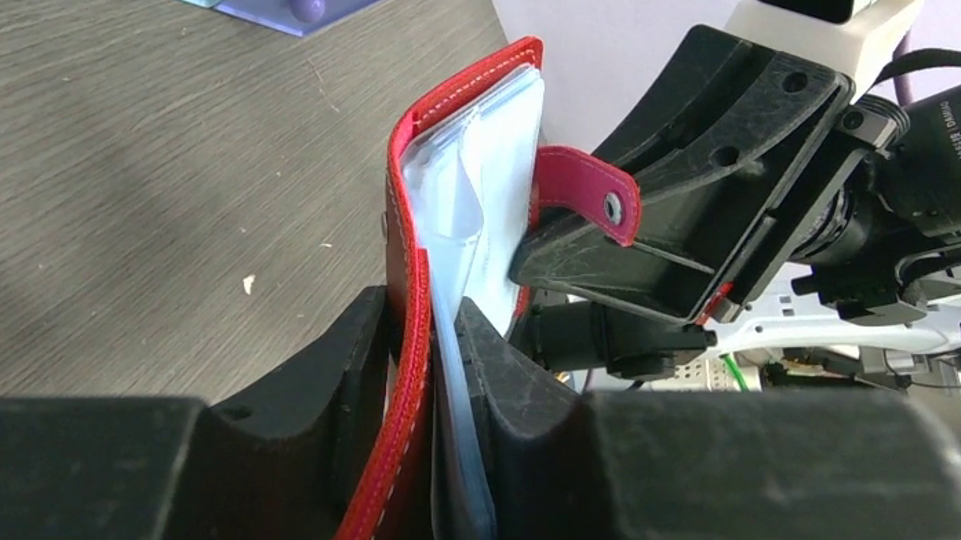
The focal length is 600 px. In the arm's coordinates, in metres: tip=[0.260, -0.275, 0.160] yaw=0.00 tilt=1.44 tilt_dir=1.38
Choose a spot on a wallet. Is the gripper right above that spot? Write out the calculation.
Wallet: pixel (581, 186)
Spot straight below the gripper: (97, 377)
Gap right in the picture ≈ 0.042 m
Gap up in the picture ≈ 0.042 m
Picture right, in the arm's axes = (cos(yaw), sin(yaw)) = (cos(0.00), sin(0.00)) = (1.000, 0.000)
Picture up, in the arm's axes = (-sin(yaw), cos(yaw)) = (0.000, 1.000)
Move = gap right × picture right + gap up × picture up = 0.042 × (1.000, 0.000) + 0.042 × (0.000, 1.000) = (0.042, 0.042) m
Goal = tip + move = (0.260, -0.275) + (0.042, 0.042) = (0.302, -0.233) m
Distance to move = √(0.042² + 0.042²) = 0.059 m
Lined up (within 0.02 m)? 0.059 ≥ 0.02, so no
